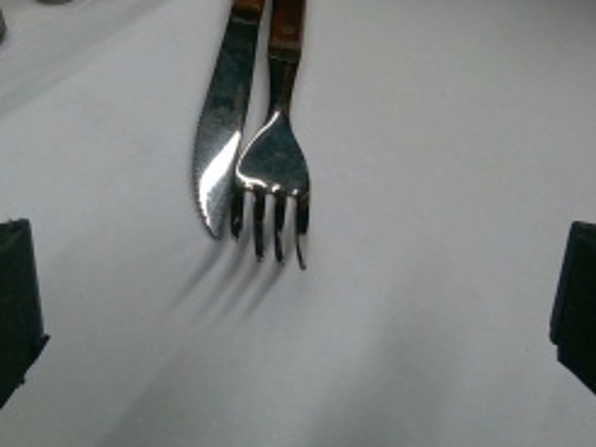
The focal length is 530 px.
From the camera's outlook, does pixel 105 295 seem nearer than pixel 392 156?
Yes

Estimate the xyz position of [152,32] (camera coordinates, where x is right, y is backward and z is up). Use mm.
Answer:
(-59, -205, 77)

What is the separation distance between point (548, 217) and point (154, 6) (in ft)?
0.57

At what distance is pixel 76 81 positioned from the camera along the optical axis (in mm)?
182

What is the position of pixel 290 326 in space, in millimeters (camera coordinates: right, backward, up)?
(-2, -141, -27)

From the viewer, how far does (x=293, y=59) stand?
0.651ft

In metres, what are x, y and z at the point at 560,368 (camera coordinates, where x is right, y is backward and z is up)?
(0.070, -0.149, -0.038)

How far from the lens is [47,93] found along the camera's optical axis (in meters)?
0.18

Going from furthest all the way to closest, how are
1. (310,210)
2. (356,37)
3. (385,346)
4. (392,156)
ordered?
1. (356,37)
2. (392,156)
3. (310,210)
4. (385,346)

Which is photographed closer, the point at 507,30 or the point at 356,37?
the point at 356,37

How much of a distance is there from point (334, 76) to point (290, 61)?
20mm

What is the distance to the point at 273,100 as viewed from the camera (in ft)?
0.61

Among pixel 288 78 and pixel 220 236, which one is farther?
pixel 288 78

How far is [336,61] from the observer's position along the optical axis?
21.4 centimetres

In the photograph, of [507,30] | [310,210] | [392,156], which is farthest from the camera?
[507,30]

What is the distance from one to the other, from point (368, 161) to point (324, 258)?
0.04m

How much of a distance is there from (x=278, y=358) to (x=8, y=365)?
74mm

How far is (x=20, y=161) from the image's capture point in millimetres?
157

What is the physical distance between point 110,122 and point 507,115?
5.87 inches

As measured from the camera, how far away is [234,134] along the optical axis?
0.576ft

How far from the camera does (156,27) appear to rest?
8.17 inches

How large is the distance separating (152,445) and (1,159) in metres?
0.10

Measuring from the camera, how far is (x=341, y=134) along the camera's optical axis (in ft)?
0.62
